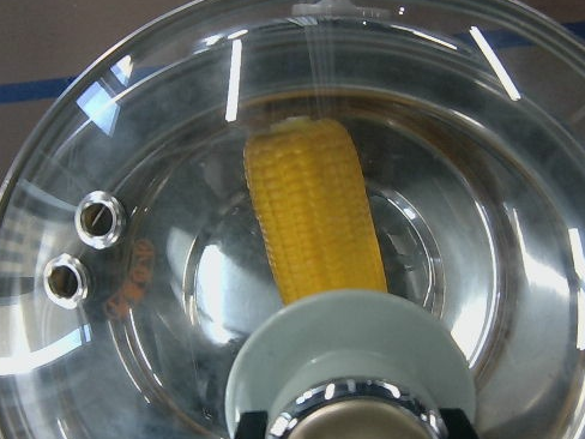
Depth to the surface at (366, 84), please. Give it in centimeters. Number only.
20.6
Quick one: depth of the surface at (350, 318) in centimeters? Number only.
15.1
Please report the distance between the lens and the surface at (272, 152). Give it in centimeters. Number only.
22.1
